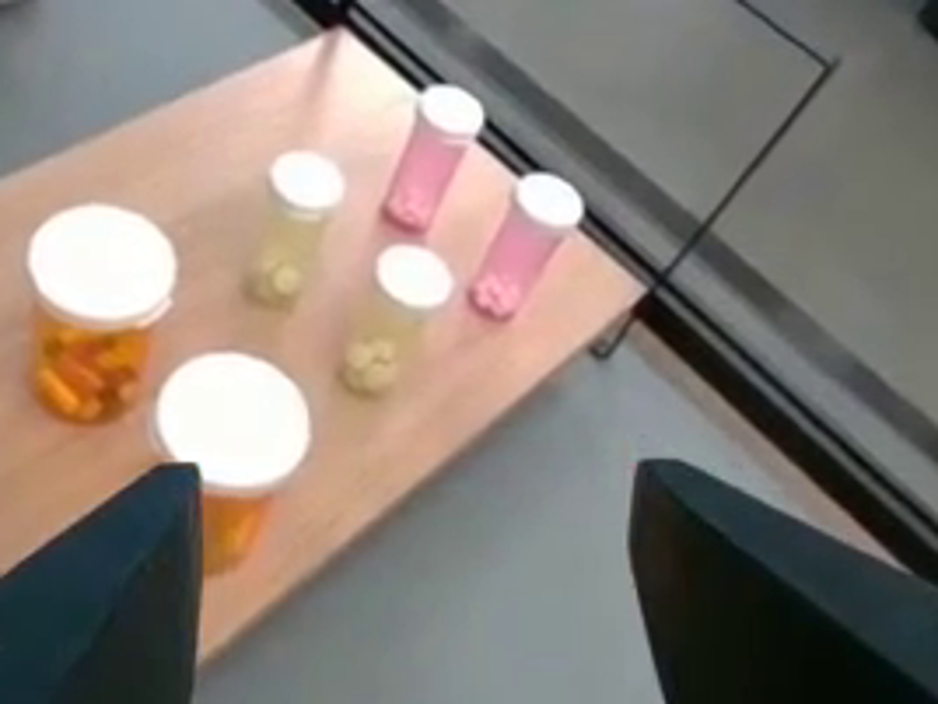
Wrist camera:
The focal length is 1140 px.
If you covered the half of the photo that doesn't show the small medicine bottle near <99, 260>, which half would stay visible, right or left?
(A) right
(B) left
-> B
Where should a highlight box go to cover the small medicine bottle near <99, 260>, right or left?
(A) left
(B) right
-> A
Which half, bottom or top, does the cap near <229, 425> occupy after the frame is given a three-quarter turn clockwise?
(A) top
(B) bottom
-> B
